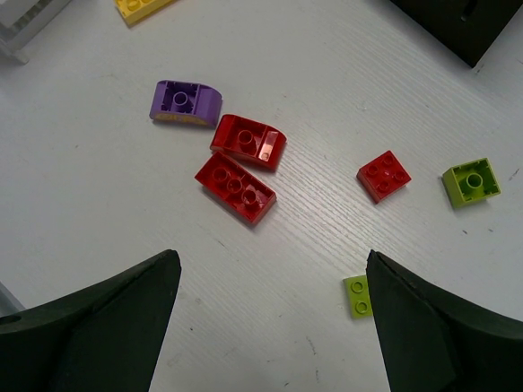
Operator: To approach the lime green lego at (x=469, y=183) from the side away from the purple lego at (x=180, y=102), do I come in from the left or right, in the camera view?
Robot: right
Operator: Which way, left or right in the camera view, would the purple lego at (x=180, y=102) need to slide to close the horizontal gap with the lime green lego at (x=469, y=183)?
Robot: right
